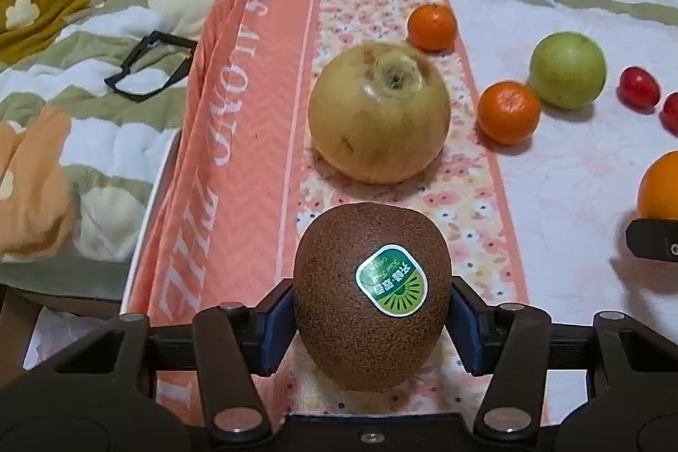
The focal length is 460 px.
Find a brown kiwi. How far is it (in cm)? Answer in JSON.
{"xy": [366, 290], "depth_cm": 12.3}
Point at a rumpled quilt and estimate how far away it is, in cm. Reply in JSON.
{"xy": [36, 15], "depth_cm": 62.1}
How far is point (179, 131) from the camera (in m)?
0.205
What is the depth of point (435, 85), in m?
0.213
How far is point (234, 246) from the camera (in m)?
0.208
